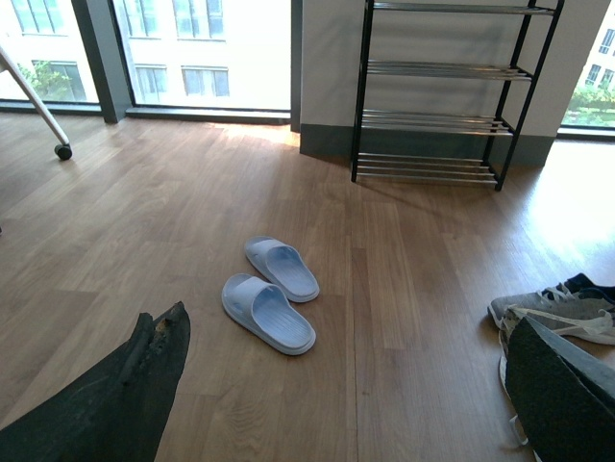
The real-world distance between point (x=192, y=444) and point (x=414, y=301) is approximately 52 cm.
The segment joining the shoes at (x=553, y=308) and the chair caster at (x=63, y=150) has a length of 158 cm.
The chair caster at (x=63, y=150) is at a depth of 139 cm.
